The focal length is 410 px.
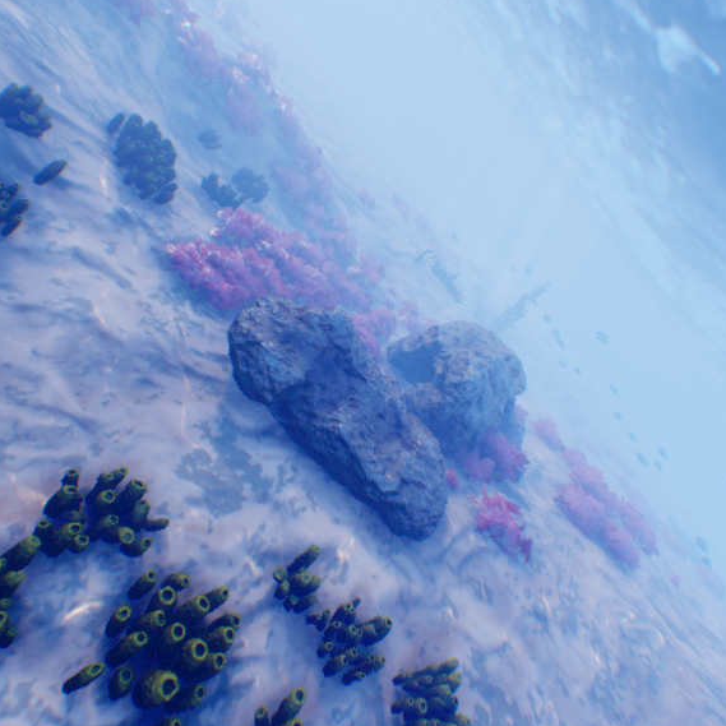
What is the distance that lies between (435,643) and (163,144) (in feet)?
35.7

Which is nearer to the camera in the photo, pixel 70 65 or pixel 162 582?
pixel 162 582

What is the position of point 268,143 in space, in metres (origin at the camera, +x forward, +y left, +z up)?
(15.14, 3.55, 8.28)

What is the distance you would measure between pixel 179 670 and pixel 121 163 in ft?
28.0

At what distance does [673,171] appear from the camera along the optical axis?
21.9 m

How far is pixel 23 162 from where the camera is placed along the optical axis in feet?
20.5

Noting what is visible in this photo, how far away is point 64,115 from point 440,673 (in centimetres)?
1101

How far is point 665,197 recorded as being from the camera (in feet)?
83.4

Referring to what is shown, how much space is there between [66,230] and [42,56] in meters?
4.05

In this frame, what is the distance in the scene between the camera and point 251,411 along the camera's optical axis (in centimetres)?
716

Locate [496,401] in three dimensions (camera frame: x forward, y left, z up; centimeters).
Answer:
(1088, -357, -100)

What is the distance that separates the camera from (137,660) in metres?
4.14

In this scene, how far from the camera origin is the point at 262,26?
30.7 meters

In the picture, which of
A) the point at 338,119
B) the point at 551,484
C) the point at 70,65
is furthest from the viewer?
the point at 338,119

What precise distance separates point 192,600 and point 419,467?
411cm

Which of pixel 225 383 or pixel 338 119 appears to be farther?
pixel 338 119

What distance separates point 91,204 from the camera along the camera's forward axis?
23.1ft

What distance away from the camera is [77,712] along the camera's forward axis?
11.9ft

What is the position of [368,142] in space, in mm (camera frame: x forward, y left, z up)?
(36054, -468, 19861)

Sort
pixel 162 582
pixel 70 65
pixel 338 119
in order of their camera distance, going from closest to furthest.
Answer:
1. pixel 162 582
2. pixel 70 65
3. pixel 338 119

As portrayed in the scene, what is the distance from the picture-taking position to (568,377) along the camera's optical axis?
141 ft

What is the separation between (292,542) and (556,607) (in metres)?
5.79
